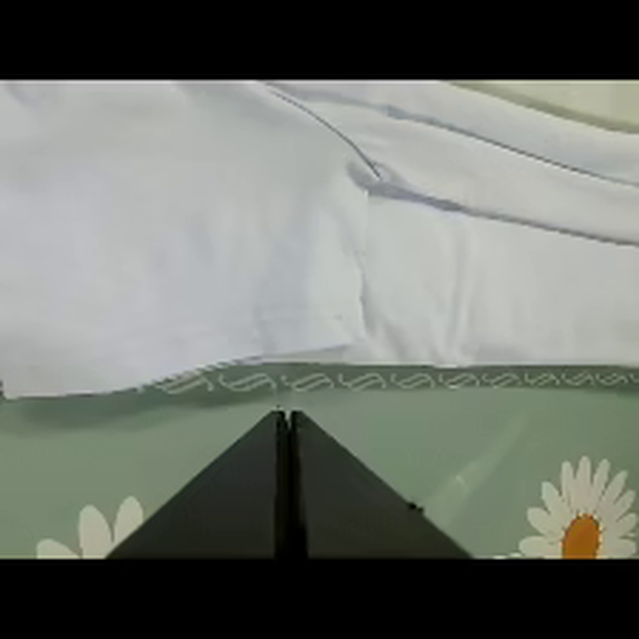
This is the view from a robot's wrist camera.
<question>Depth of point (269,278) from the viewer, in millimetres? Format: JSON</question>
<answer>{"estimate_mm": 344}</answer>
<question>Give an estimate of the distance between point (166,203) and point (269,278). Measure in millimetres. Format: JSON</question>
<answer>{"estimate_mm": 63}</answer>
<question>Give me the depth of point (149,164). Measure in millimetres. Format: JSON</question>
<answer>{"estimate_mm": 312}</answer>
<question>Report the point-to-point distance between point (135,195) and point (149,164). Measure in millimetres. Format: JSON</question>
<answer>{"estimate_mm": 16}</answer>
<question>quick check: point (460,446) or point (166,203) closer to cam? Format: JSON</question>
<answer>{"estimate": "point (166,203)"}</answer>
